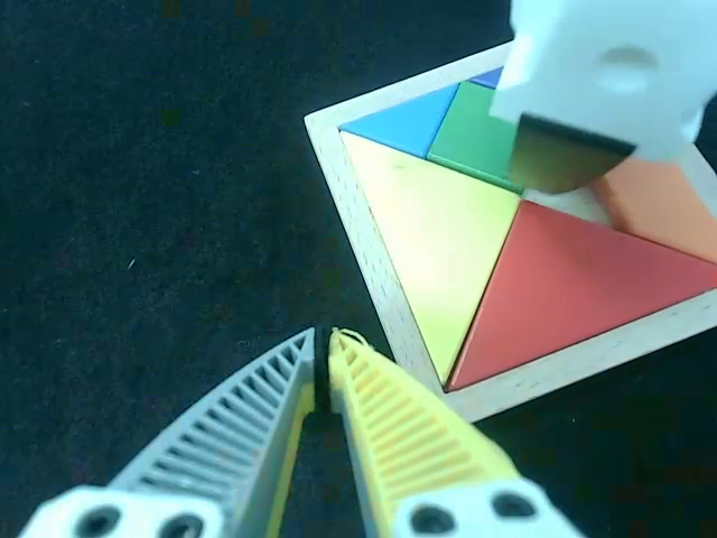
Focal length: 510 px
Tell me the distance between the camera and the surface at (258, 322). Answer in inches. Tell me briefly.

Maybe 6.7 in.

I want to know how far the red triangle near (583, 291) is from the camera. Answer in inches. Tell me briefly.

About 6.5 in.

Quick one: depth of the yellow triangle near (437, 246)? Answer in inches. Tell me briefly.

Around 6.9 in.

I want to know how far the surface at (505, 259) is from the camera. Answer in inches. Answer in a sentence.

It's 6.7 in away.

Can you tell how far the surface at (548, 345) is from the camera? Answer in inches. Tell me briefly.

Estimated at 6.3 in.

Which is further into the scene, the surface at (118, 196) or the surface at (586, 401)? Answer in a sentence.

That's the surface at (118, 196).

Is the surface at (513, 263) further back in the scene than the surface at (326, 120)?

No.

